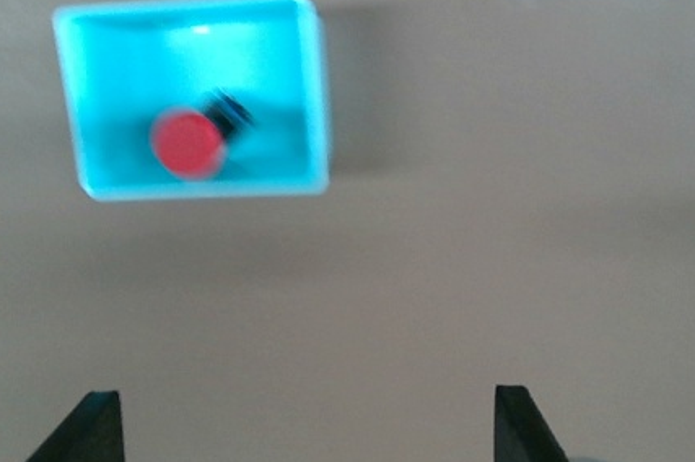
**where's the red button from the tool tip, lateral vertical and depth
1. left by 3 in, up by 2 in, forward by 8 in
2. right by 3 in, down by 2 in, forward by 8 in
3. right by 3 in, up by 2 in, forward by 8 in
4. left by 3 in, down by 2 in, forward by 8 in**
1. left by 3 in, up by 2 in, forward by 8 in

